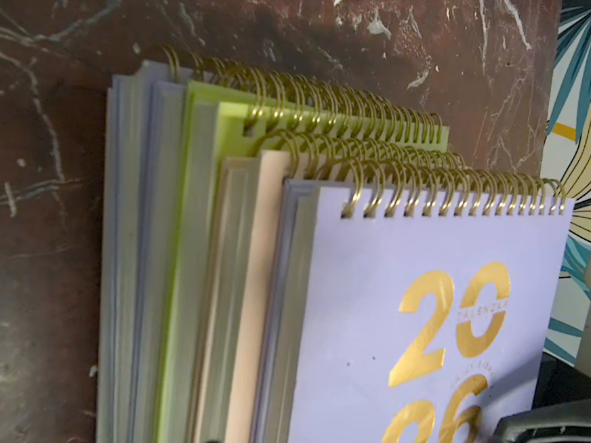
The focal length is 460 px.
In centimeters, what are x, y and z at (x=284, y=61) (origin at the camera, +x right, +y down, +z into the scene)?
(-0.4, -7.0, 21.0)

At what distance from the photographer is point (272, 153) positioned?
0.366ft

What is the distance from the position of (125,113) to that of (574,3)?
72.8cm

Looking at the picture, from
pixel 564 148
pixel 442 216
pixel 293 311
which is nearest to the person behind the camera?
pixel 293 311

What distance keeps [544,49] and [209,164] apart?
570mm

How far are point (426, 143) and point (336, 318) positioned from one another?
0.12 meters

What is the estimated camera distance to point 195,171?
12.0cm

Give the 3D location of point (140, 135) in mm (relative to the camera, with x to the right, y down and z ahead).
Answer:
(-42, -22, 131)

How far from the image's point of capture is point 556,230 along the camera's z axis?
0.624 ft

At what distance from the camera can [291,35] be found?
0.688ft

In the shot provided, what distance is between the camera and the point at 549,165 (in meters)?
0.67

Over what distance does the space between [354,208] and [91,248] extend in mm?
93

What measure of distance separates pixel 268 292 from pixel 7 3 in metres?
0.10

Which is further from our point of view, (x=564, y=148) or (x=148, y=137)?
(x=564, y=148)

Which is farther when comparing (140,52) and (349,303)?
(140,52)

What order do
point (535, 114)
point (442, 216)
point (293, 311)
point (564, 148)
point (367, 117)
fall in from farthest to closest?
point (564, 148), point (535, 114), point (367, 117), point (442, 216), point (293, 311)

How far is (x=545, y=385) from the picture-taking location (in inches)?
9.10

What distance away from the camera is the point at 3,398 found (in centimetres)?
14.8

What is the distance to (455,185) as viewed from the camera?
0.477ft

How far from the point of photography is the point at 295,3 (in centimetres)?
20.8

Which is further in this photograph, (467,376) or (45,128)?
(467,376)

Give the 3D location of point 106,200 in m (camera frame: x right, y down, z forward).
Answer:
(-0.058, -0.006, 0.152)

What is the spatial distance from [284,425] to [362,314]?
3.3cm
